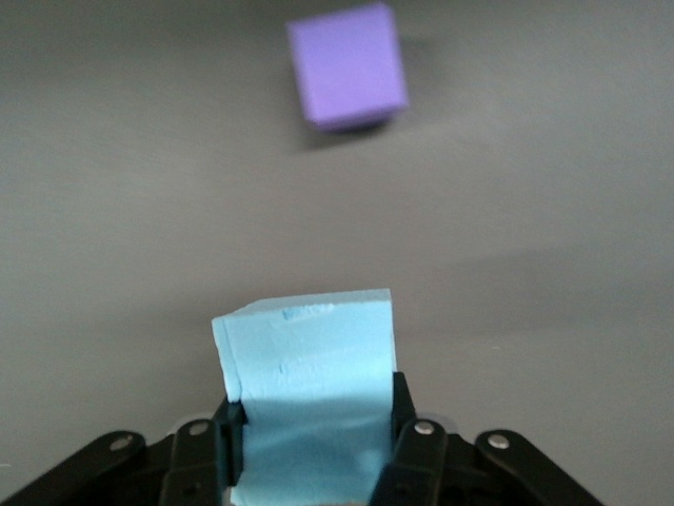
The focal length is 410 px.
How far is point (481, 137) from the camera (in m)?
0.321
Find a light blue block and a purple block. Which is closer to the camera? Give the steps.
Light blue block: at (308, 361), depth ~ 12.7 cm
Purple block: at (348, 62), depth ~ 26.3 cm
Compare the depths: 12.7 < 26.3
Closer: light blue block
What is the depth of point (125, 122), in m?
0.324
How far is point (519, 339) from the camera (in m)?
0.349
